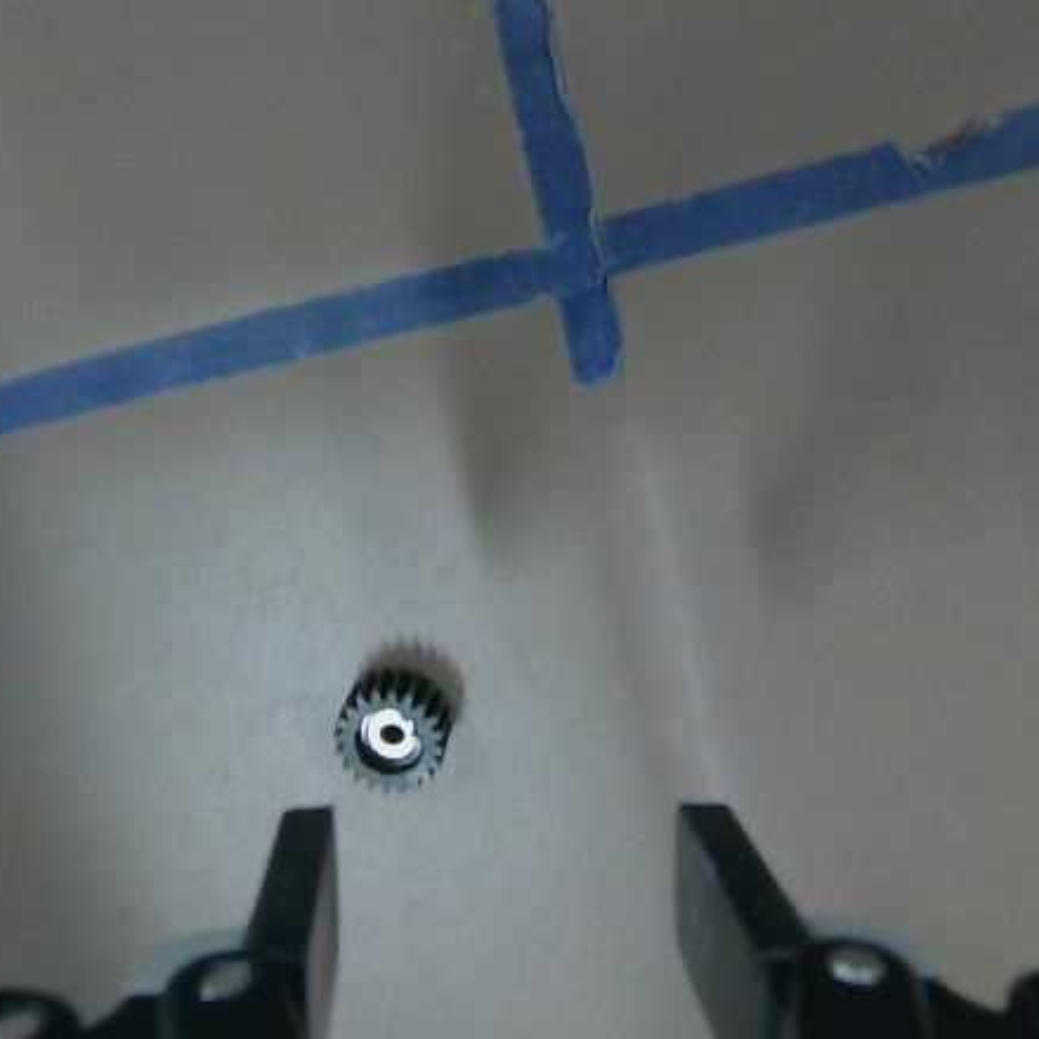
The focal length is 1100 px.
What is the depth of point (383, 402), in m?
0.20
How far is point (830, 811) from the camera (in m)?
0.21
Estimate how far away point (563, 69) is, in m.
0.18
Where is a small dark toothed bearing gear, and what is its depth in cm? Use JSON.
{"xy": [395, 719], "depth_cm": 21.7}
